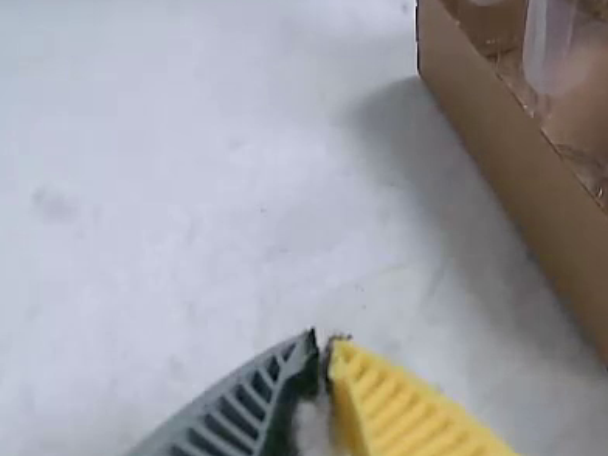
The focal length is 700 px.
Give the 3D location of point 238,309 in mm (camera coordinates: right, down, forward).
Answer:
(-21, 27, 234)

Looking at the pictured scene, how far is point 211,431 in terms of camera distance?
0.100m

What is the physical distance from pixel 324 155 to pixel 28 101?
5.26 inches

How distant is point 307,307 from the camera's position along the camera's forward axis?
0.231 metres

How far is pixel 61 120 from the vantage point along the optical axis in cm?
30.1

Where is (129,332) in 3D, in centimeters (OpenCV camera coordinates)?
(-5.6, 3.4, 23.4)

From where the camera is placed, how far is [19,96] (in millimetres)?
313

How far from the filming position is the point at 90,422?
21.6 centimetres

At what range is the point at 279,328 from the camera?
228 mm

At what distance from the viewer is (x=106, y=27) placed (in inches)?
13.38

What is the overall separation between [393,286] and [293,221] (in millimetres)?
46

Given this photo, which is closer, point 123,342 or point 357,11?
point 123,342

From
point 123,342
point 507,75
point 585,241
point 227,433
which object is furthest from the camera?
point 507,75

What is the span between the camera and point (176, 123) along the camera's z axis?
0.961 ft

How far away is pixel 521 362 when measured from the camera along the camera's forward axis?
0.211m

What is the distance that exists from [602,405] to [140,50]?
0.803 ft

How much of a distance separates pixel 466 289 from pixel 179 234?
0.340 ft

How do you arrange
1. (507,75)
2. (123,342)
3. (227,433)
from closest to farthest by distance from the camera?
(227,433), (123,342), (507,75)

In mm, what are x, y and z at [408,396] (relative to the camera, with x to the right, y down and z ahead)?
(17, 27, 114)

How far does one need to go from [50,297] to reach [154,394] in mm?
55

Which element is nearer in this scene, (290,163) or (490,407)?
(490,407)

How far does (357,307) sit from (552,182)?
7.4 cm

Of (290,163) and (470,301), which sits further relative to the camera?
(290,163)
